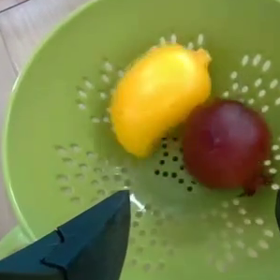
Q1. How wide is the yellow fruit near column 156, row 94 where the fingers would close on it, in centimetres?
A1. Measured across, the yellow fruit near column 156, row 94 comes to 4.3cm.

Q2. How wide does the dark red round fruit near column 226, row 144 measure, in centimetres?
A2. From the image, the width of the dark red round fruit near column 226, row 144 is estimated at 4.5cm.

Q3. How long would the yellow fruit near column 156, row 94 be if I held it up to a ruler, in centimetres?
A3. Along its longest axis, the yellow fruit near column 156, row 94 measures 7.0cm.

